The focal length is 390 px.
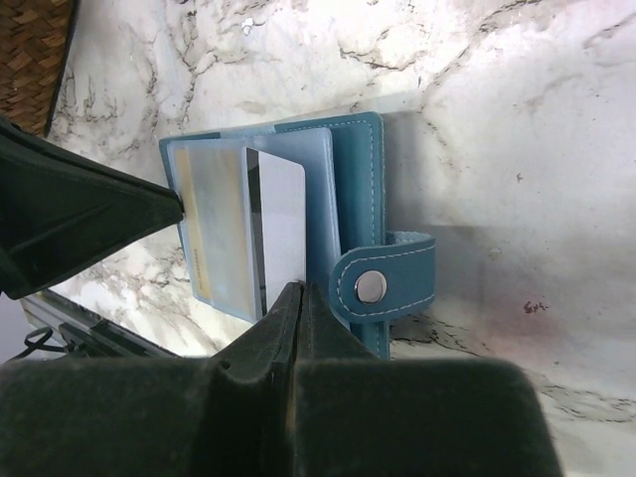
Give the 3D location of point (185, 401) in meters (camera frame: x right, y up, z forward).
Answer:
(-0.011, -0.013, 0.032)

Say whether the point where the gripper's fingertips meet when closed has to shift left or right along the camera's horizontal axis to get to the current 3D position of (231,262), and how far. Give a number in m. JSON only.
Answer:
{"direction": "left", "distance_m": 0.039}

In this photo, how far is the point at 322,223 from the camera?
13.9cm

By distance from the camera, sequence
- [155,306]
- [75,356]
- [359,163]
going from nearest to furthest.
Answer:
[359,163] → [155,306] → [75,356]

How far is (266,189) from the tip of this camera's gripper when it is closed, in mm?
43

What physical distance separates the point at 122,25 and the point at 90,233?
0.120 m

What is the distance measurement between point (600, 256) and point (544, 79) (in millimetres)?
54

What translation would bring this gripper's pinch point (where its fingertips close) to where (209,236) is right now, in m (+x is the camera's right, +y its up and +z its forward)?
(-0.053, 0.022, 0.059)

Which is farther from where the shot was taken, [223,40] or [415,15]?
[223,40]

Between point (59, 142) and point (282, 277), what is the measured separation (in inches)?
11.18

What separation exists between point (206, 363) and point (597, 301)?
125 millimetres

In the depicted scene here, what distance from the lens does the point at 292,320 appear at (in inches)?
4.08

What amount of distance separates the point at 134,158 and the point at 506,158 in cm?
23.0

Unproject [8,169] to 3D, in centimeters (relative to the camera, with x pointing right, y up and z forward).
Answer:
(-13.3, 3.0, 16.4)

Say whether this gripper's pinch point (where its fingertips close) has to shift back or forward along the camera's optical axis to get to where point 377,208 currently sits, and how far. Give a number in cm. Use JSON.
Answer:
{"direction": "back", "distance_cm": 1.9}

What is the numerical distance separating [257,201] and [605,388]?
0.140m

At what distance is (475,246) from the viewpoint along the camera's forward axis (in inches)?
5.33

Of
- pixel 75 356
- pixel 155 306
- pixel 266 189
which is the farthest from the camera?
pixel 75 356

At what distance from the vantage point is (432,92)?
0.416 feet

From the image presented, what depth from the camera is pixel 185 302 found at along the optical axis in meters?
0.284

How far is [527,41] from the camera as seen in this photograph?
10.7 centimetres

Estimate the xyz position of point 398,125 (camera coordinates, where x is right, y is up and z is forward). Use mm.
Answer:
(28, 41, 138)

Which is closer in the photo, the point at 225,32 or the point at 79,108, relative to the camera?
the point at 225,32

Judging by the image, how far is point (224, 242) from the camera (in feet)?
0.649

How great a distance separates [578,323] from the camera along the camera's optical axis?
12.3 centimetres

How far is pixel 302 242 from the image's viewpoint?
0.475ft
